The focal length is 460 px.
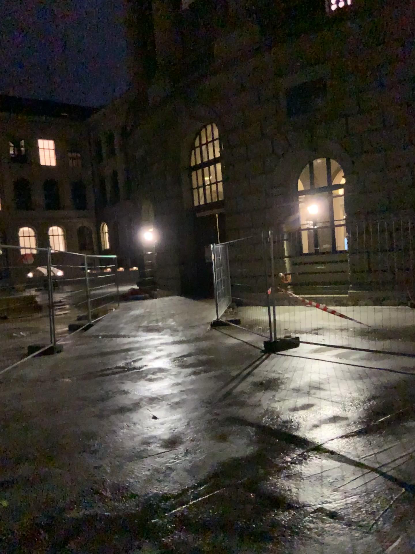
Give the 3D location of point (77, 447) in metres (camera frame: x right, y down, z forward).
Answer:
(-1.08, 1.48, 3.87)

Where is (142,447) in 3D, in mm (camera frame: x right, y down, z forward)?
(-525, 1453, 3789)

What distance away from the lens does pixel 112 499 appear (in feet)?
9.78

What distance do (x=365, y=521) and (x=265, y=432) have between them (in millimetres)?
1445

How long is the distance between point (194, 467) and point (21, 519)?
1190mm

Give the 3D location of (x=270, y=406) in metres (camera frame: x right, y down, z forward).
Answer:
(0.64, 1.37, 4.66)

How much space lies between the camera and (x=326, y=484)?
3.02 m

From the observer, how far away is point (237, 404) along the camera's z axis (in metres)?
4.78

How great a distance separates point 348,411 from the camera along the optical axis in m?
4.39

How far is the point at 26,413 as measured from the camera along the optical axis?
16.0 feet

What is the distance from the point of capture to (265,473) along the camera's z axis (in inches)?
127

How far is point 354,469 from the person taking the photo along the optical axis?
3227 millimetres

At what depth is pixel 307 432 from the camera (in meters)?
3.93

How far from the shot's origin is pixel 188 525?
2.67 meters
